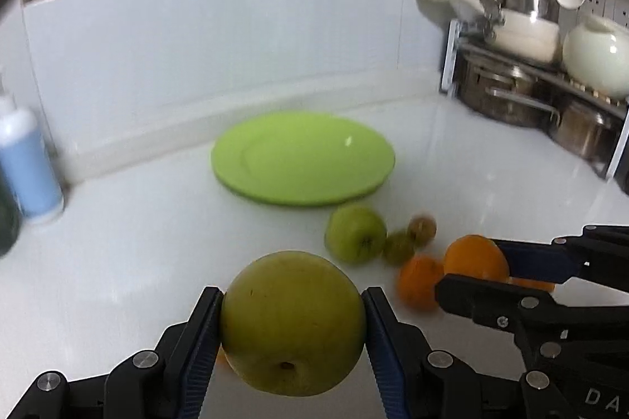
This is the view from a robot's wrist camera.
Input: I'm curious how wide the green apple at (294, 323) is. Measure in cm.
Output: 4.6 cm
Input: From where this photo was taken, how far away is the green plate in cm?
Output: 42.3 cm
